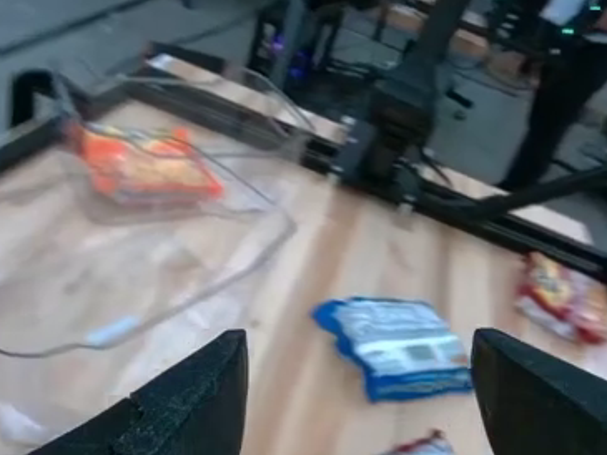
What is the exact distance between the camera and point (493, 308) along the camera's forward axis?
0.660 meters

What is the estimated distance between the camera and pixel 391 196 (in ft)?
2.569

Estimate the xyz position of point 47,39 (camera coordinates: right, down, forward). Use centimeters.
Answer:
(-160.8, -118.0, 346.2)

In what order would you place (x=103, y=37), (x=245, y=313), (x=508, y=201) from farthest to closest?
(x=103, y=37) → (x=508, y=201) → (x=245, y=313)

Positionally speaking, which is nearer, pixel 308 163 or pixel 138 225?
pixel 138 225

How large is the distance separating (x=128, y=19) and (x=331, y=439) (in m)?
4.350

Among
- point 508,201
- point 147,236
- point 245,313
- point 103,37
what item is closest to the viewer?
point 245,313

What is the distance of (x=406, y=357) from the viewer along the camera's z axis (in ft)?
1.608

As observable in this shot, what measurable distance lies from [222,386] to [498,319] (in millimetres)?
621

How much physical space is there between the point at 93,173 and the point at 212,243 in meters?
0.141

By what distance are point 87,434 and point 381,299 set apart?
0.511 metres

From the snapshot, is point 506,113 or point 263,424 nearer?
point 263,424

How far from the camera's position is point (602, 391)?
0.074 metres

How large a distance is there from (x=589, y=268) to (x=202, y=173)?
0.581m

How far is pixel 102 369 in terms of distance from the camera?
425 millimetres

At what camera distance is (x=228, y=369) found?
85 millimetres

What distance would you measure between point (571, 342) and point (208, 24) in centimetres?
437.5

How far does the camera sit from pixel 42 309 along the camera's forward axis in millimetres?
456

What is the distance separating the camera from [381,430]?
454mm

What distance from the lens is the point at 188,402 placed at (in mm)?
71

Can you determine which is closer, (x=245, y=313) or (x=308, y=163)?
(x=245, y=313)

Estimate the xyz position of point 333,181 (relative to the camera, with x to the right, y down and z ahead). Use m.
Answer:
(0.044, -0.066, 0.803)

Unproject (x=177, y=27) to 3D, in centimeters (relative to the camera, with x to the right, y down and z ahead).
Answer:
(-98.8, -156.1, 431.7)
